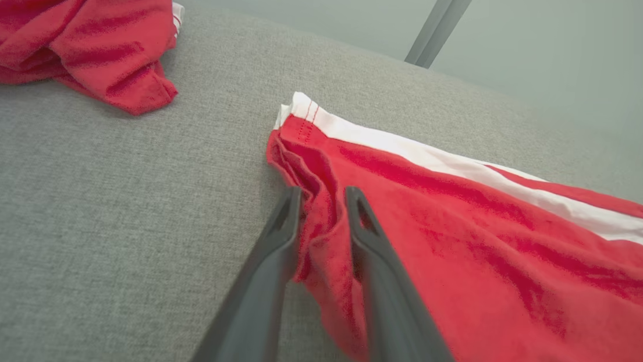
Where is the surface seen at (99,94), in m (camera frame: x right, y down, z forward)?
(-0.120, -0.047, 0.148)

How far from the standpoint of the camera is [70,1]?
0.139m

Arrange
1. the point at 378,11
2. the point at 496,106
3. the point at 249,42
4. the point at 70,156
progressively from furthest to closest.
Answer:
the point at 378,11, the point at 496,106, the point at 249,42, the point at 70,156

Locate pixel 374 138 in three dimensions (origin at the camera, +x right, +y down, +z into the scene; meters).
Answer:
(0.035, -0.028, 0.191)

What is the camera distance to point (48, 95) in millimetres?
155

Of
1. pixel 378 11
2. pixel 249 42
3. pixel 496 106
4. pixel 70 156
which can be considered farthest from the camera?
pixel 378 11

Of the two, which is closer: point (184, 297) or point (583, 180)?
point (184, 297)

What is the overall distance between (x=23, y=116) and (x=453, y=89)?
0.383 metres

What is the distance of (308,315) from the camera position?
0.420 ft

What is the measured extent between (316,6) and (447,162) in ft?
1.688

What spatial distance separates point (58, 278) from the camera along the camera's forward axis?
0.351ft

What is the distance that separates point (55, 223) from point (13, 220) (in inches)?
0.68

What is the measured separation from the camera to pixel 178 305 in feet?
0.378

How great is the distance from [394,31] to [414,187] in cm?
55.6

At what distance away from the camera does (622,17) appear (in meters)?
0.610

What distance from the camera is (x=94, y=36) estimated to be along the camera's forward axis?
0.145 m

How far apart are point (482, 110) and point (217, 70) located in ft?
0.916

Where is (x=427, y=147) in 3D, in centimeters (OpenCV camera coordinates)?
(7.3, -2.3, 19.9)

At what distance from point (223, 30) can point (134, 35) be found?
0.122 m

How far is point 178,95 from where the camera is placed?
18.5 centimetres

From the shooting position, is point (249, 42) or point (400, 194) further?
point (249, 42)

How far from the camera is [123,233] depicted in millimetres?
124

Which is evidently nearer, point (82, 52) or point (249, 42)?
point (82, 52)
